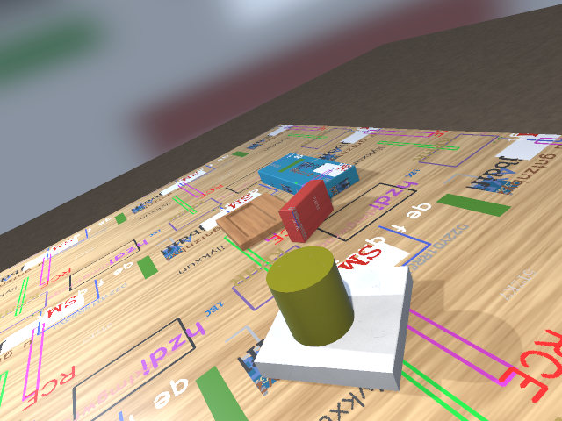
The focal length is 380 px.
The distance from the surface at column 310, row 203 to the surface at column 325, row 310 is 17cm.
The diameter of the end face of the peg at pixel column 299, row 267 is 4cm.
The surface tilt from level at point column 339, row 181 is 89 deg.
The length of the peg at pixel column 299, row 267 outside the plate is 5cm.
